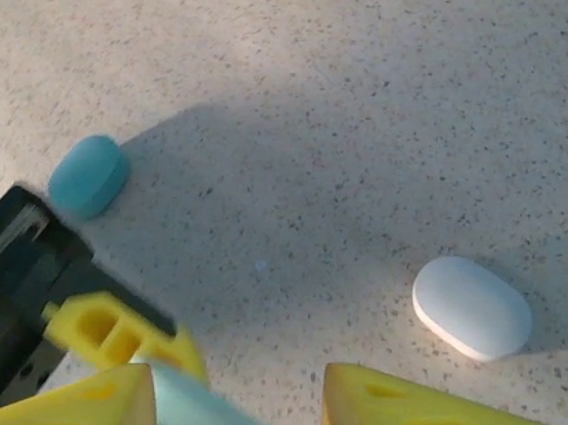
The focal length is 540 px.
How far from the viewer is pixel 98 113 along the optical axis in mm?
400

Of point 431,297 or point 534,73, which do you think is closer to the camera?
point 431,297

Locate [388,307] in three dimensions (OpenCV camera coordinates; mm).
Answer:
(58, 53, 314)

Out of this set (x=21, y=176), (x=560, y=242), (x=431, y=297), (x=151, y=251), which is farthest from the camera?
(x=21, y=176)

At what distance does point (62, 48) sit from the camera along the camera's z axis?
1.426 feet

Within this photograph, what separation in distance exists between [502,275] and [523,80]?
13.5cm

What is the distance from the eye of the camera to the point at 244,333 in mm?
318

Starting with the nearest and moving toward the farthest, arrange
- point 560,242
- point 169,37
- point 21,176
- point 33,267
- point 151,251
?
1. point 33,267
2. point 560,242
3. point 151,251
4. point 21,176
5. point 169,37

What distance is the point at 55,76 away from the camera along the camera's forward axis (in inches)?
16.65

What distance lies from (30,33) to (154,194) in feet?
0.70

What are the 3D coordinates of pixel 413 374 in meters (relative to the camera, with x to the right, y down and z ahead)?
(0.068, 0.086, 0.298)

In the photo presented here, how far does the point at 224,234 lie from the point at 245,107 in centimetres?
9.8

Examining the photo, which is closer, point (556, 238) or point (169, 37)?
point (556, 238)

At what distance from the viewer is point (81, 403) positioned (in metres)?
0.07

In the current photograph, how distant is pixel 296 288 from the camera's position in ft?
1.07

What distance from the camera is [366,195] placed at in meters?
0.34

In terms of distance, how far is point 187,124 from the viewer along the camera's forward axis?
15.13 inches

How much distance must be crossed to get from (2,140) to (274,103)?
21.7cm

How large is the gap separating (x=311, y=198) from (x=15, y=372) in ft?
0.69

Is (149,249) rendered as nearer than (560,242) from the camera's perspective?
No

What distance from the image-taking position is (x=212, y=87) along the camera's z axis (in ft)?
1.30

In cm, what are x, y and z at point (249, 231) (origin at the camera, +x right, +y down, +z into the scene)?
(-2.2, 1.2, 34.4)

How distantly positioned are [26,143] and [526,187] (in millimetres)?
350
